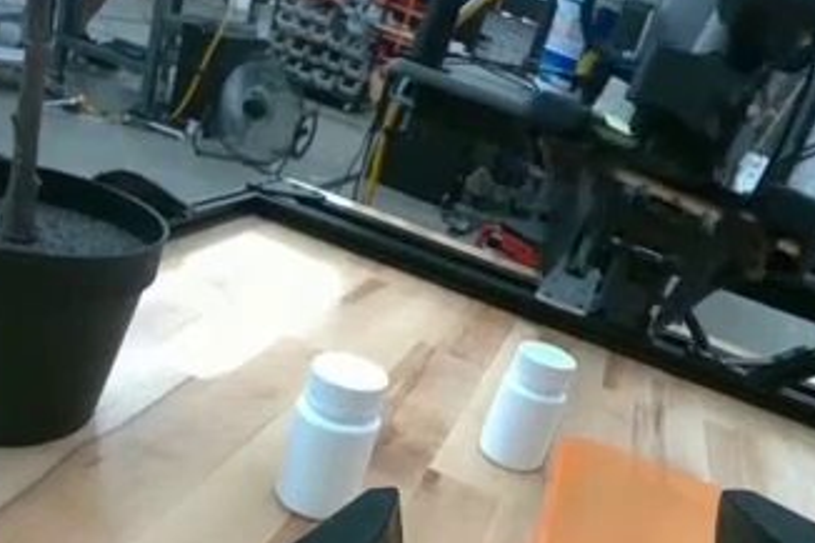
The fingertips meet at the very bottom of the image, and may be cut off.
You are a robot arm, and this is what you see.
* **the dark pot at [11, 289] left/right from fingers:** 20 cm to the left
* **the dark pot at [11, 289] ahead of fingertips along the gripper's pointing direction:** 21 cm
